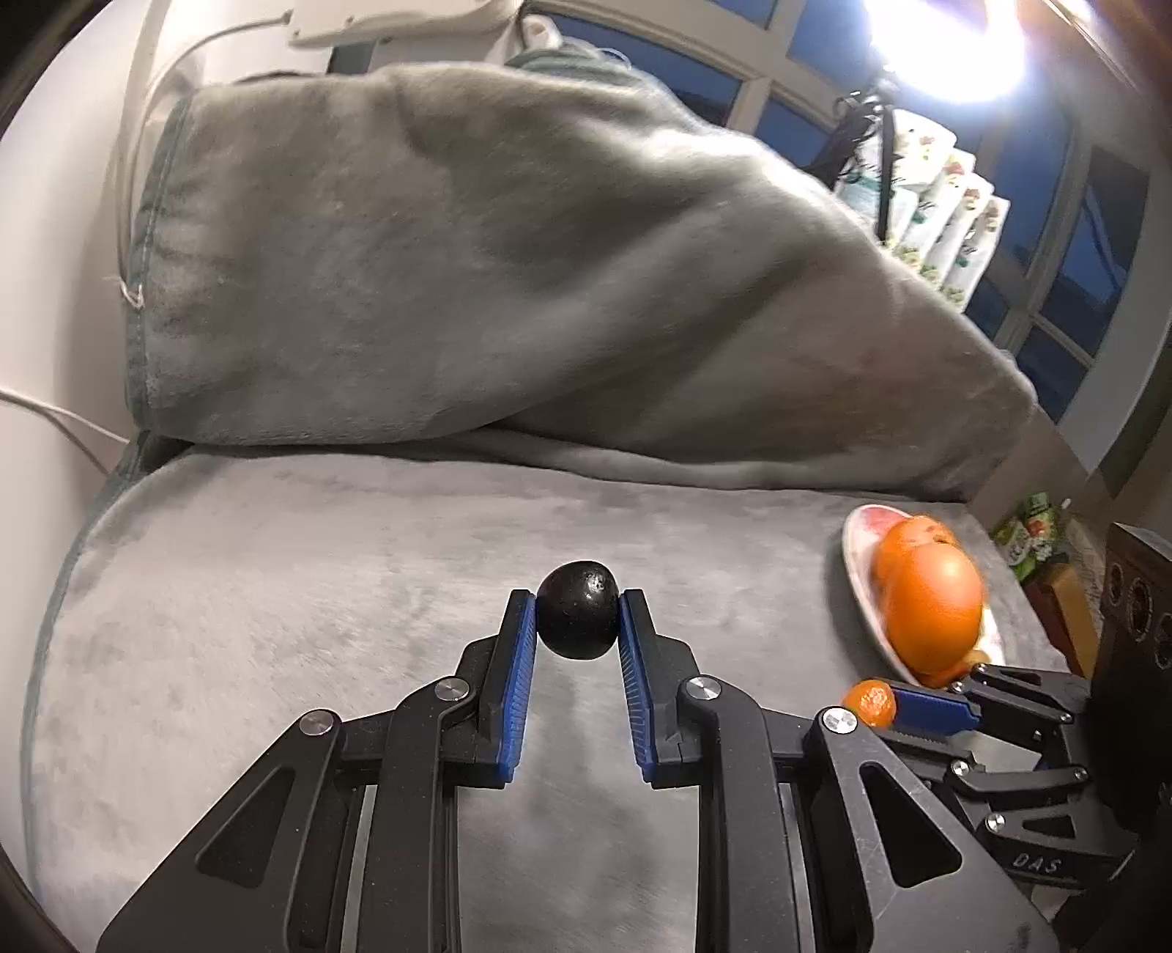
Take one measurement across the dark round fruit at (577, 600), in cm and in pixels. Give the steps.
Real size ≈ 2.7 cm
Opposite edges: (577, 561), (577, 660)
Size in the image = 660 - 561 = 99 px
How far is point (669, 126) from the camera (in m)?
0.16
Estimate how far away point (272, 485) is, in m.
0.19
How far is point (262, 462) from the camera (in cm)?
19.6
